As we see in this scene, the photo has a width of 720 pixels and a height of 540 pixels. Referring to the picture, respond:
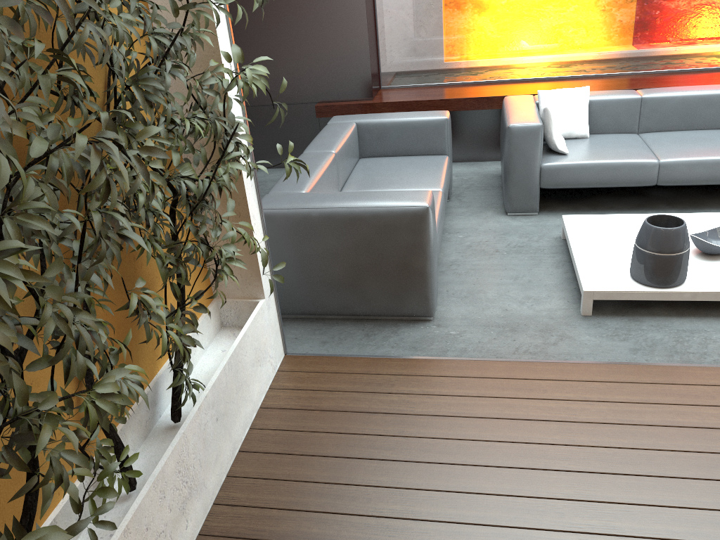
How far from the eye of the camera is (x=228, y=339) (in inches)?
112

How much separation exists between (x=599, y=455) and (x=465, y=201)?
275 cm

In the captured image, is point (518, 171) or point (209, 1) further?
point (518, 171)

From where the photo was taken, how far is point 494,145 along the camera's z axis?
5546 millimetres

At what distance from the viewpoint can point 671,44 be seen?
5354 mm

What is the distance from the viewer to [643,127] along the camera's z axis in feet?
15.3

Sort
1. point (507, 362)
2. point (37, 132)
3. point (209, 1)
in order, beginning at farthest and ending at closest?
point (507, 362) > point (209, 1) > point (37, 132)

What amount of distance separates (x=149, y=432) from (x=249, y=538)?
1.76 feet

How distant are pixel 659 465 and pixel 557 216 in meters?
2.39

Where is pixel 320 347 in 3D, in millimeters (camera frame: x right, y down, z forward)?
(-199, 396, 3176)

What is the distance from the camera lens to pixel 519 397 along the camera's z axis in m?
2.67

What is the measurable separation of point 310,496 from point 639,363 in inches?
62.5

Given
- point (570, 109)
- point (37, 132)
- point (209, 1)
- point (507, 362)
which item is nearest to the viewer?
point (37, 132)

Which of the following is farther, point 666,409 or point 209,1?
point 666,409

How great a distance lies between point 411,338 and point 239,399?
1.00 m

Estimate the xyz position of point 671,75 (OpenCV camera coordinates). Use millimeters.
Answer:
(2674, -1667, 5347)

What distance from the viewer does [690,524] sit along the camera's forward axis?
2.04 metres

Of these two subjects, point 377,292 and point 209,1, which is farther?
point 377,292

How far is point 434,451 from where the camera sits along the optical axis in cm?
244

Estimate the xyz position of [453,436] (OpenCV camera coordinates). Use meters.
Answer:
(0.37, 0.67, 2.50)

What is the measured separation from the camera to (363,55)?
5.38 metres

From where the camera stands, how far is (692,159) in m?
4.07

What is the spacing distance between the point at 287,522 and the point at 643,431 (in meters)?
1.41
